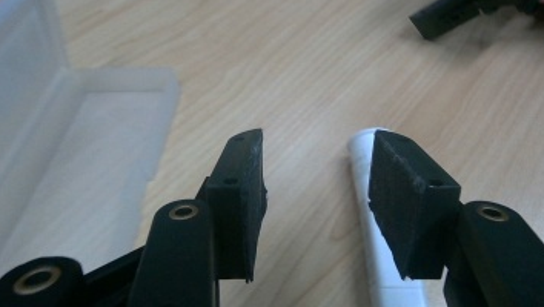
Compute the norm of the vector from point (17, 261) to the tube located at (383, 278). In inches, please. Digits only.
7.0
Does the tube located at (383, 278) appear deeper in the image than the case located at (46, 163)?
no
What's the spatial distance between the case located at (46, 163) and point (63, 195)? In inches, please. Digits only.
1.2
How far does point (457, 34) lie from the point of view of this shot? In inches, please. Digits only.
9.7
